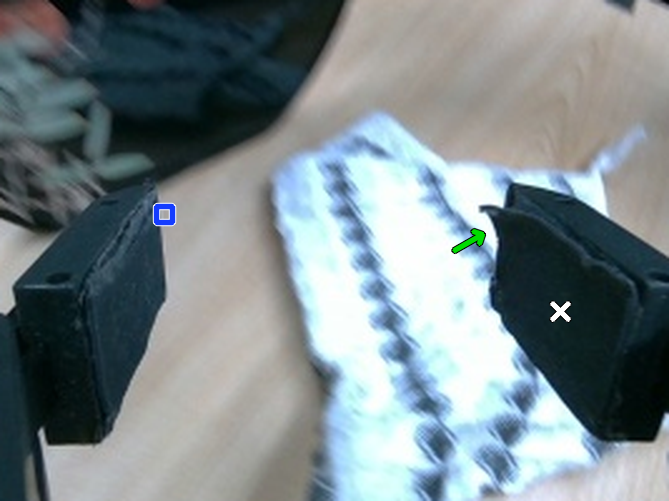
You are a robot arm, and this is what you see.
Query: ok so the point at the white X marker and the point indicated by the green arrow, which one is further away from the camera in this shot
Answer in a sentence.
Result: The point indicated by the green arrow is deeper.
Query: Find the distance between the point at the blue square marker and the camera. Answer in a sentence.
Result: Its depth is about 19.5 cm.
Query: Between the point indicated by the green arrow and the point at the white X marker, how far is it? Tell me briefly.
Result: Roughly 10.5 cm.
